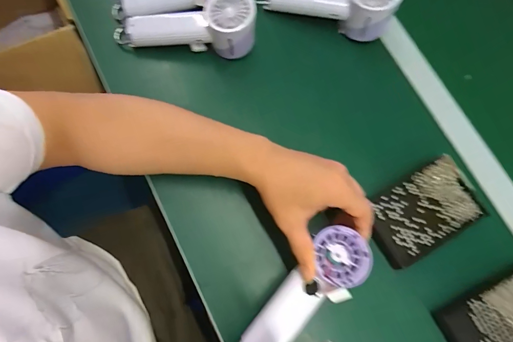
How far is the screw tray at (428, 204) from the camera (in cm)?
39.1
